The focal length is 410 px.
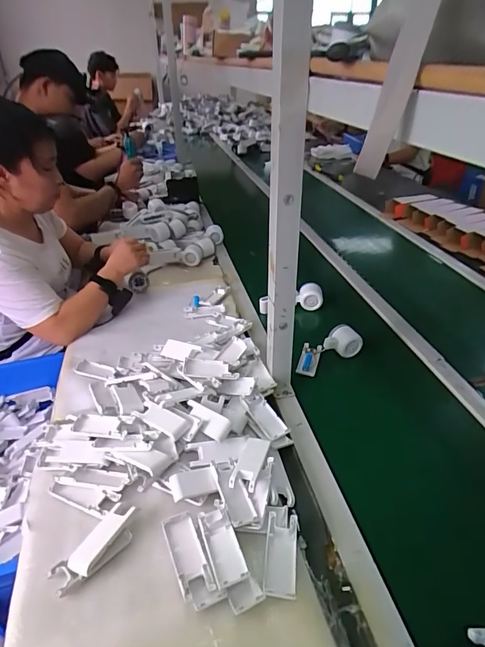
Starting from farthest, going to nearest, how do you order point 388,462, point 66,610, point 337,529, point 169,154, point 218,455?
point 169,154 > point 388,462 > point 218,455 > point 337,529 > point 66,610

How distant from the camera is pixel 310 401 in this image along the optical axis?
86.4 cm

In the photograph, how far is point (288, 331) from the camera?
732 millimetres

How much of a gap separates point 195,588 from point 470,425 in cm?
56.1

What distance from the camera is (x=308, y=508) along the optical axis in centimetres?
57.3

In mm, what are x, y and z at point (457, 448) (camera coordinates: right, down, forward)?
(393, 228, 744)

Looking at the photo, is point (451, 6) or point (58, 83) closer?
point (451, 6)

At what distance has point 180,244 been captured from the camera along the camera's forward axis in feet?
4.154

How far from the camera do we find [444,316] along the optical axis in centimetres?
117.5

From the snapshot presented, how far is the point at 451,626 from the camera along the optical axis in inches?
23.23

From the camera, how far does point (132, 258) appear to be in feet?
3.234

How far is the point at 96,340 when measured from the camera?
36.49 inches

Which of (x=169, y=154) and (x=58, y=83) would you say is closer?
(x=58, y=83)

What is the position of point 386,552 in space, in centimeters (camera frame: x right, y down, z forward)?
(24.6, 39.1, 69.3)

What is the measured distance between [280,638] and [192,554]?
136 millimetres

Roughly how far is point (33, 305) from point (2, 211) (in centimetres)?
26.0

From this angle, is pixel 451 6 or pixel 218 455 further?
pixel 218 455

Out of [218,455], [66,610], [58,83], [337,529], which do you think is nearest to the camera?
[66,610]

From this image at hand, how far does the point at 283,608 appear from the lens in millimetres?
478

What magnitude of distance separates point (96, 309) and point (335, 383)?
22.25 inches

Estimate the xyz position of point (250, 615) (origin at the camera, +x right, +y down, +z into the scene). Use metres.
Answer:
(0.009, 0.338, 0.470)

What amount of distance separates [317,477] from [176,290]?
0.667 metres

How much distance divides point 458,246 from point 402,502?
998mm
